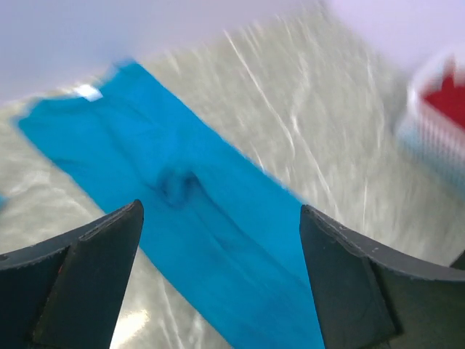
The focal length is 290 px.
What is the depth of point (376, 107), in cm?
60.3
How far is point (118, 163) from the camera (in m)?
0.423
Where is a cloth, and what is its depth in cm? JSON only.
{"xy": [220, 233], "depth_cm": 40.3}
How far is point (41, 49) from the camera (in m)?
0.426
